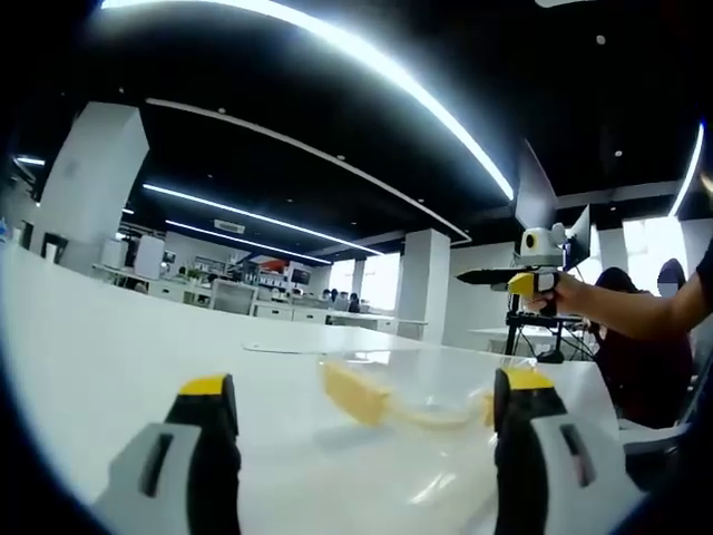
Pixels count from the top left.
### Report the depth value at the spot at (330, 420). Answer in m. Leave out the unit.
0.202

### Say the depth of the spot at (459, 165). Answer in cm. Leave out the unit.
284.0

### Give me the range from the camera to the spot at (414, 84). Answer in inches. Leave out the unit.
56.2

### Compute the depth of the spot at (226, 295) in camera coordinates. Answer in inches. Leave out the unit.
75.6

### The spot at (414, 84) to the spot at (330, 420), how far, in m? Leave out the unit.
2.078

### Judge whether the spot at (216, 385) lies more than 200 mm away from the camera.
No.

